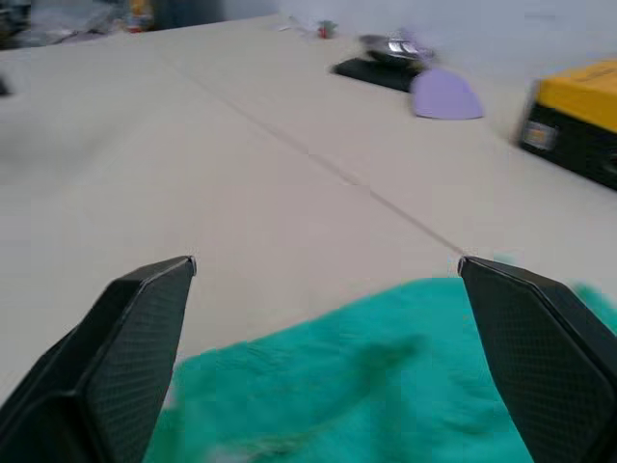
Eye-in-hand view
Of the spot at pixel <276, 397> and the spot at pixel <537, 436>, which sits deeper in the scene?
spot at pixel <276, 397>
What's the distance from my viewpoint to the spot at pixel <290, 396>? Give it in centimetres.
17.9
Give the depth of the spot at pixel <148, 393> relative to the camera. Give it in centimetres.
7.2
